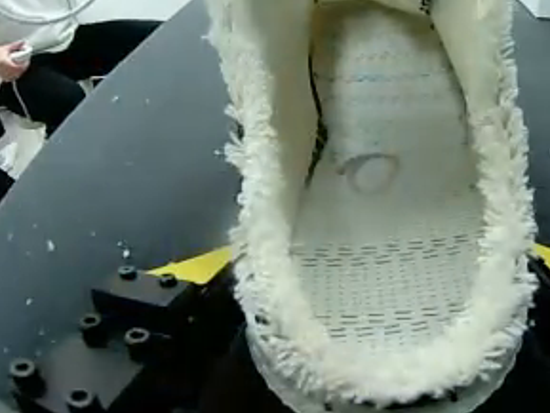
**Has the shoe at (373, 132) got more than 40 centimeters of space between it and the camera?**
No.

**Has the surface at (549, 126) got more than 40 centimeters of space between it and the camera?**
No.

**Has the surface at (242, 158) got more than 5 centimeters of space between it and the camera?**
Yes.

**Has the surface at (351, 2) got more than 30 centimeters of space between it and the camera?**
No.

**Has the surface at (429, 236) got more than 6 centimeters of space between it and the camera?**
Yes.

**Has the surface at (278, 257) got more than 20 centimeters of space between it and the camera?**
No.

